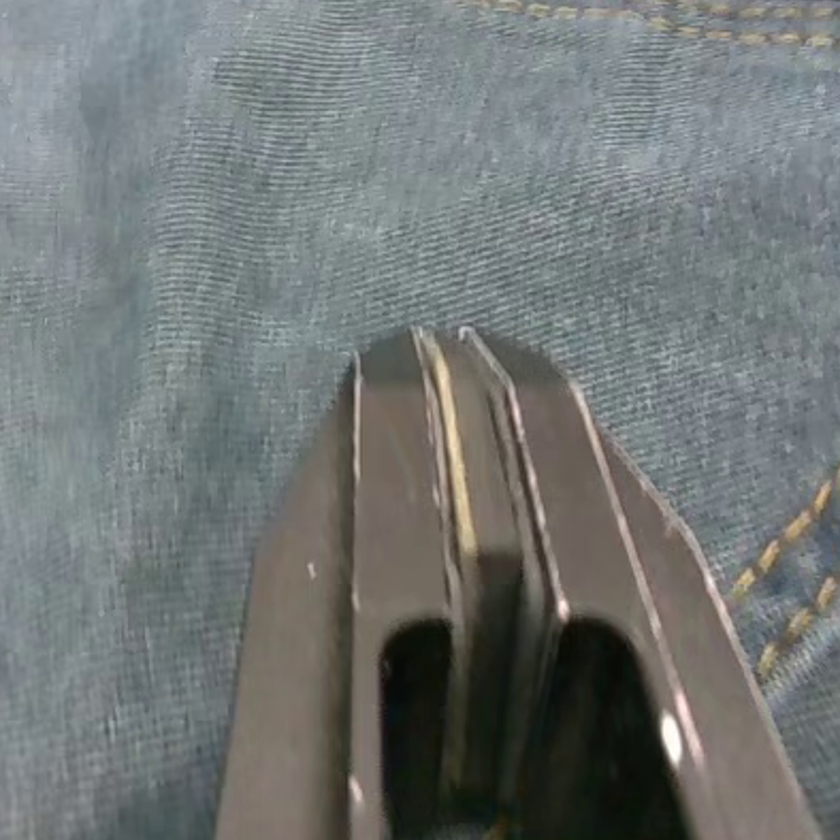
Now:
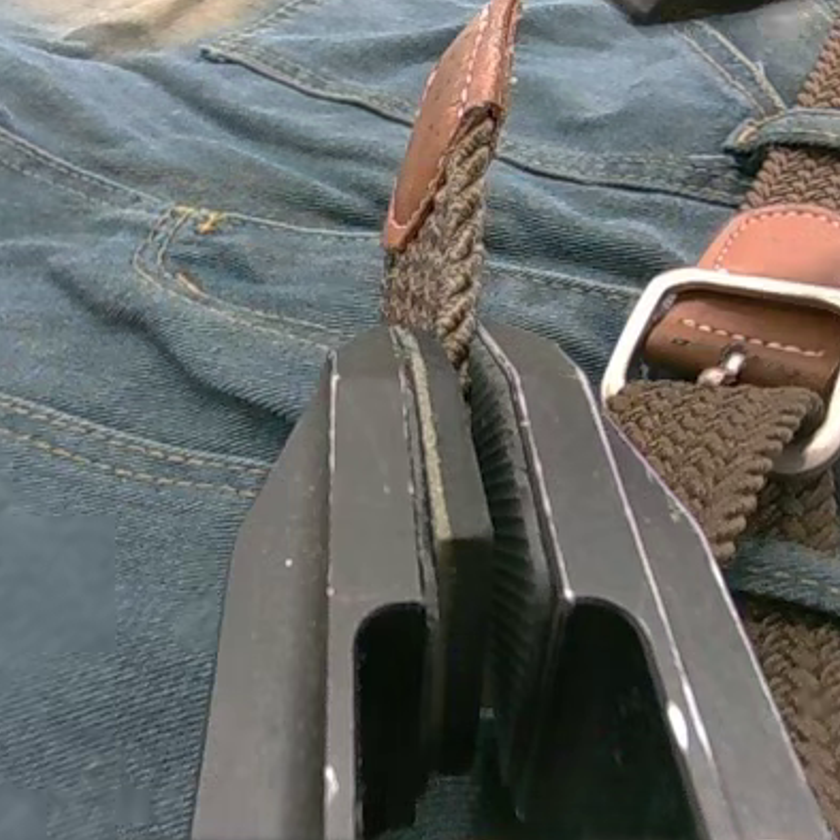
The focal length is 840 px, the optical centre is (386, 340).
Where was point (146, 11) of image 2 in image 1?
out of view
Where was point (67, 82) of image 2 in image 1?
out of view
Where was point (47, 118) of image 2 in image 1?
out of view
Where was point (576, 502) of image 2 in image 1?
on the gripper
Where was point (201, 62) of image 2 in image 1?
out of view
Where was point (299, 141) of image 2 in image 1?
out of view
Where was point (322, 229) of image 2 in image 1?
out of view
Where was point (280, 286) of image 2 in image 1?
out of view
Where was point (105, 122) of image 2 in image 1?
out of view
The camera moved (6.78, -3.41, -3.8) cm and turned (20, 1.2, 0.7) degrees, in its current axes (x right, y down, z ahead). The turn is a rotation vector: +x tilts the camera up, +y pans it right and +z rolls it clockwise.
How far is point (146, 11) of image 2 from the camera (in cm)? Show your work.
Same point in image 1: out of view, so can't triangulate
Depth by eye ≈ 35.8 cm
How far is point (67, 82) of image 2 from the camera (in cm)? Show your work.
Same point in image 1: out of view, so can't triangulate
Depth by eye ≈ 29.6 cm
